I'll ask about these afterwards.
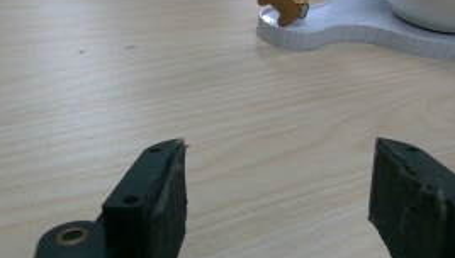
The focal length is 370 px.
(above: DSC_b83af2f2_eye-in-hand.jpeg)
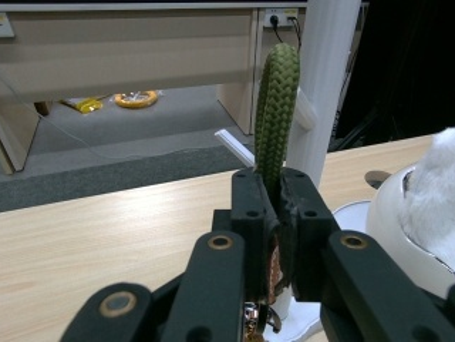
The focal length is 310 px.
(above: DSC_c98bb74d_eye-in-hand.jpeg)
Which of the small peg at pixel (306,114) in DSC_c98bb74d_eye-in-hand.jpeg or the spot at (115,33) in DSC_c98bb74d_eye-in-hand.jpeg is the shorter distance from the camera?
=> The small peg at pixel (306,114) in DSC_c98bb74d_eye-in-hand.jpeg.
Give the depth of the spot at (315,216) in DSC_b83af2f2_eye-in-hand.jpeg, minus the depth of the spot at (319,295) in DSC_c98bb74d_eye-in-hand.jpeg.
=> 7.9 centimetres.
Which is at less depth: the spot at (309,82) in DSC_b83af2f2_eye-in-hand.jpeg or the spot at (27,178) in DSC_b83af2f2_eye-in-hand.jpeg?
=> The spot at (27,178) in DSC_b83af2f2_eye-in-hand.jpeg.
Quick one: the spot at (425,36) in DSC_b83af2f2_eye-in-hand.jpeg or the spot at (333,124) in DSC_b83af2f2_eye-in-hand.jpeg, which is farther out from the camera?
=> The spot at (425,36) in DSC_b83af2f2_eye-in-hand.jpeg.
